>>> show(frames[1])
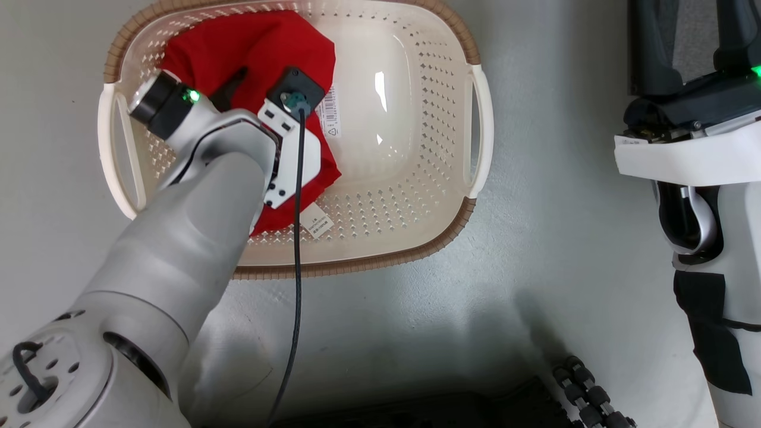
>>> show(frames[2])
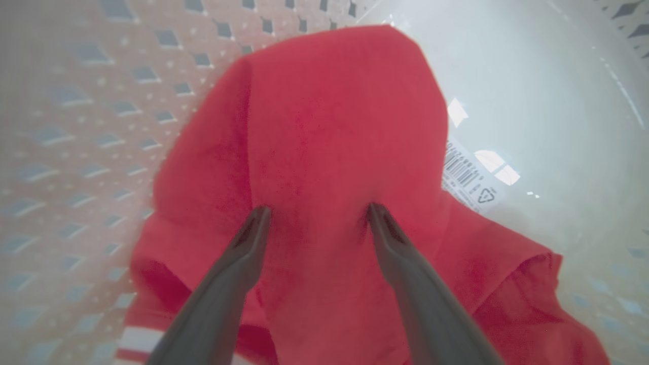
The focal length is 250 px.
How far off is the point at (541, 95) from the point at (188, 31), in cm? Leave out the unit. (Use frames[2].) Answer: 17.8
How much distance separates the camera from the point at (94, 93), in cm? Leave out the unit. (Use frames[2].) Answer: 7.7
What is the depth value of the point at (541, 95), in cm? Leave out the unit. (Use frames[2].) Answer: 13.5
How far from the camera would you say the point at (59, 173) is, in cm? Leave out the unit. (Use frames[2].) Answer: 8.5
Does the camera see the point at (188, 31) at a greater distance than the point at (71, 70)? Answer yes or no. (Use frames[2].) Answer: Yes
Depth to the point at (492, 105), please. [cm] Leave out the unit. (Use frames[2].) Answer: 15.0
